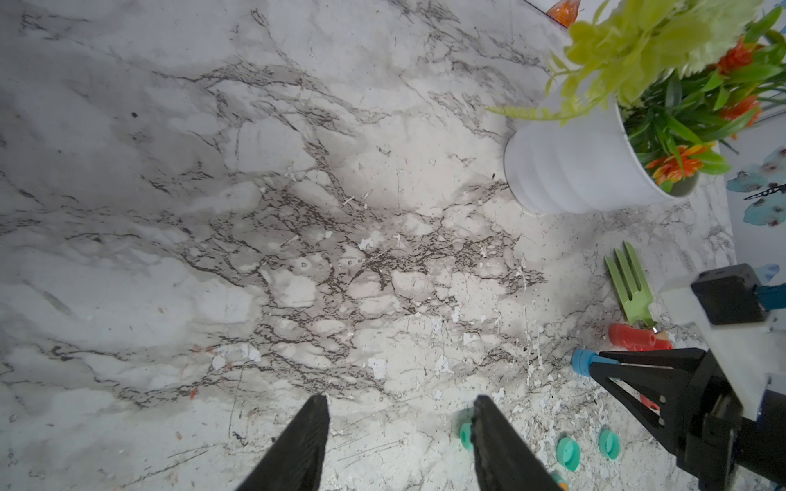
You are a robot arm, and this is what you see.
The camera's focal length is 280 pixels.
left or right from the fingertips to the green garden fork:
right
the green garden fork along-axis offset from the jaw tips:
239mm
